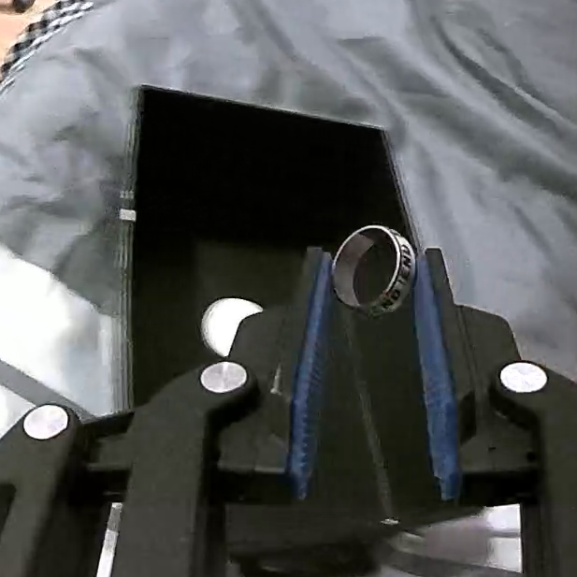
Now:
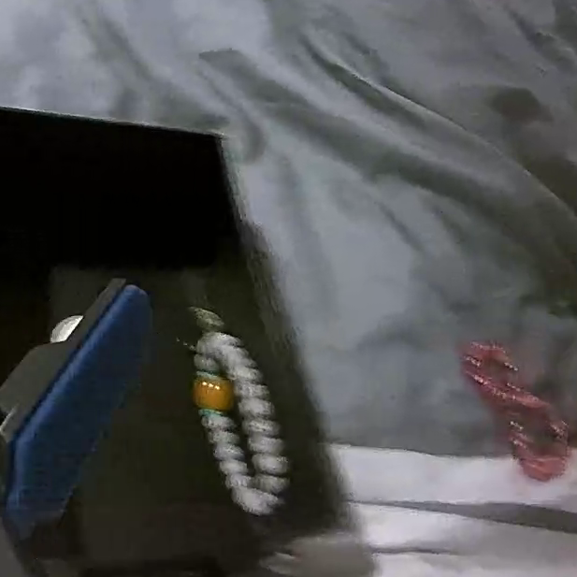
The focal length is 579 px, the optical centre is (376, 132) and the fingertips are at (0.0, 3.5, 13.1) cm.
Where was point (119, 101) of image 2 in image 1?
[265, 81]
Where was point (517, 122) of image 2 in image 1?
out of view
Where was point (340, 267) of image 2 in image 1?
[477, 263]
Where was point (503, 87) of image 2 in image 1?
out of view
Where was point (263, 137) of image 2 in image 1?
[405, 128]
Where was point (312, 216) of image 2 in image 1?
[451, 211]
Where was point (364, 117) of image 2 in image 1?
[500, 117]
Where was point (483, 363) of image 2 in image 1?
out of view
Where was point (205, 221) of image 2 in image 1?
[354, 209]
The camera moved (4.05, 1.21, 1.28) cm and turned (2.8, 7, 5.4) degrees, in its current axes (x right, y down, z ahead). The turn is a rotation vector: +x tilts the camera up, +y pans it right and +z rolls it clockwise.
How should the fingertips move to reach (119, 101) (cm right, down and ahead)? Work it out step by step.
Match in image 1: (265, 81)
Lens distortion: too large to triangulate
Estimated depth: about 30.7 cm
Right of the camera: about -14.7 cm
Down from the camera: about -1.8 cm
Offset = (right, down, depth) - fingertips = (-14.7, -1.8, 30.7) - (0.0, 3.5, 13.1) = (-14.7, -5.3, 17.6) cm
Would the fingertips close on that exact spot? no
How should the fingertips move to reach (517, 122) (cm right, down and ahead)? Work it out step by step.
Match in image 1: out of view, so can't triangulate
Estimated depth: about 35.4 cm
Right of the camera: about 8.8 cm
Down from the camera: about -0.7 cm
Offset = (right, down, depth) - fingertips = (8.8, -0.7, 35.4) - (0.0, 3.5, 13.1) = (8.8, -4.2, 22.3) cm
Would the fingertips close on that exact spot? no
